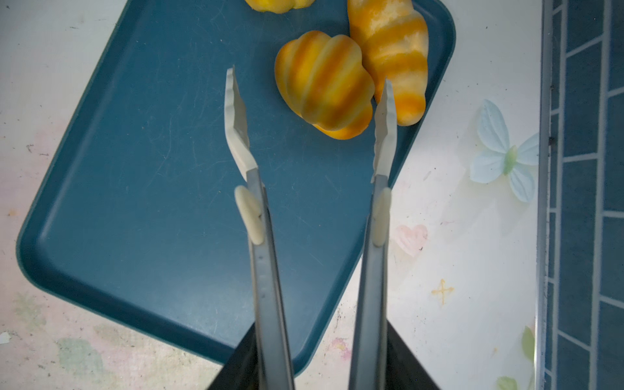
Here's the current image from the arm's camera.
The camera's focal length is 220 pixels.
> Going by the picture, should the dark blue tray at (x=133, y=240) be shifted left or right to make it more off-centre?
left
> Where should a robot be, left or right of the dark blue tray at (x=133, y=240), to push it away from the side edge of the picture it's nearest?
left
